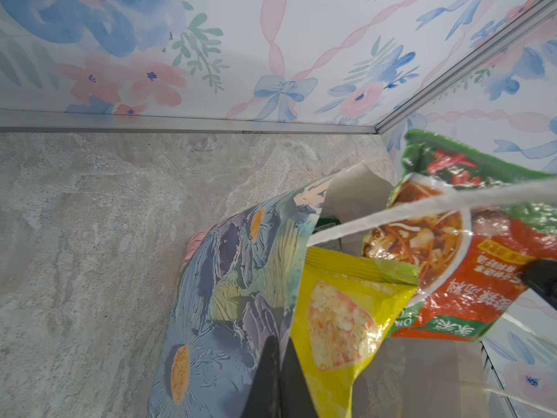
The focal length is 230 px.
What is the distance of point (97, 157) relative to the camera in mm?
308

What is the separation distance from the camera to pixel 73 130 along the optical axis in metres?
0.308

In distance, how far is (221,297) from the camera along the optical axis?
0.133m

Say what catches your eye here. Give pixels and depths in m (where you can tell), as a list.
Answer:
- painted wall [228, 77]: 0.382 m
- white cord handle [423, 210]

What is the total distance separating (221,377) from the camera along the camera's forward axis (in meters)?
0.113

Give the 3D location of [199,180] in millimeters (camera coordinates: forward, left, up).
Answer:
(375, 125, 42)

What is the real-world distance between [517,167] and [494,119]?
0.706m

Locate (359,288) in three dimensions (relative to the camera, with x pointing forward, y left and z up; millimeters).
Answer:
(132, -47, -43)

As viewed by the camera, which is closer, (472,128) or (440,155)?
(440,155)

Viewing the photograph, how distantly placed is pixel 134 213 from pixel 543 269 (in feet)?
1.277

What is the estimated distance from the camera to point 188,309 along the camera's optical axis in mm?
170

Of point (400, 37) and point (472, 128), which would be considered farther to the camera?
point (472, 128)

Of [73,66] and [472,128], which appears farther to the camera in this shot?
[472,128]

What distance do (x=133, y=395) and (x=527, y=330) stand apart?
3.070ft

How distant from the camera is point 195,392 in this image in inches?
5.08

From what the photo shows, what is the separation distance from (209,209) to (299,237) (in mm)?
299

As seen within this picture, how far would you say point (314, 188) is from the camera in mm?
115

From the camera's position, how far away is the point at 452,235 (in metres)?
0.138
